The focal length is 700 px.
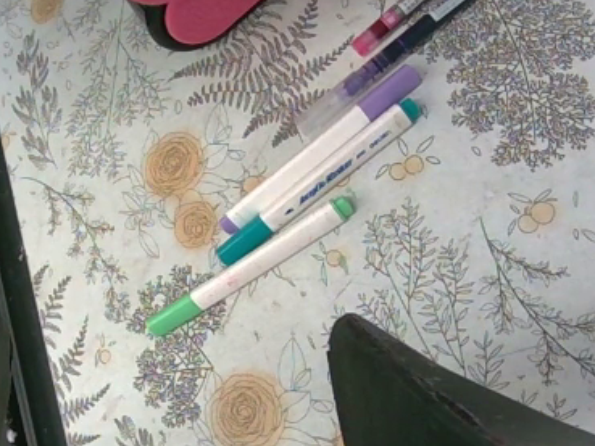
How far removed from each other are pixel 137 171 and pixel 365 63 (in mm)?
142

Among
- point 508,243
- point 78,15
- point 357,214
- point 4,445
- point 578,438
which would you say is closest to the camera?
point 578,438

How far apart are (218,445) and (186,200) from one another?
0.440 ft

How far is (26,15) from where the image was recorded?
18.79 inches

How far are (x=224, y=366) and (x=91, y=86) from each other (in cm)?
20.6

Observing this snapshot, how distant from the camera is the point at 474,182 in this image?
341 millimetres

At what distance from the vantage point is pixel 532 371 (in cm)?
31.0

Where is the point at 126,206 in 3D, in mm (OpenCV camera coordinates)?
(-101, -10, 403)

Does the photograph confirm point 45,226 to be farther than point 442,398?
Yes

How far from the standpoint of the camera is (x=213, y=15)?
38.5 cm

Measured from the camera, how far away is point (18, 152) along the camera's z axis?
17.49 inches

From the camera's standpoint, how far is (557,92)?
340mm

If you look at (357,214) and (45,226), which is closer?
(357,214)

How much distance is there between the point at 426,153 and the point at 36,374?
0.824 feet

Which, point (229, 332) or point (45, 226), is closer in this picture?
point (229, 332)

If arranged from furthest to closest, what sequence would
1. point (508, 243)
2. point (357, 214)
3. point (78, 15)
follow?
point (78, 15)
point (357, 214)
point (508, 243)

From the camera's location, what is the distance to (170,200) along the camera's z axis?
1.292 ft

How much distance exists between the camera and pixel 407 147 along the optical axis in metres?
0.356

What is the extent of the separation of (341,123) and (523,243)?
10.3 centimetres

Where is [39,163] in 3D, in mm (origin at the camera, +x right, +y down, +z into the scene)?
(-168, -39, 435)

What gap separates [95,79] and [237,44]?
0.100 m

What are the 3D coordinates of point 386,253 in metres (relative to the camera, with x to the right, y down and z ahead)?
(0.040, 0.015, 0.345)

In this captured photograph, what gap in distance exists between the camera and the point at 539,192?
0.330 m
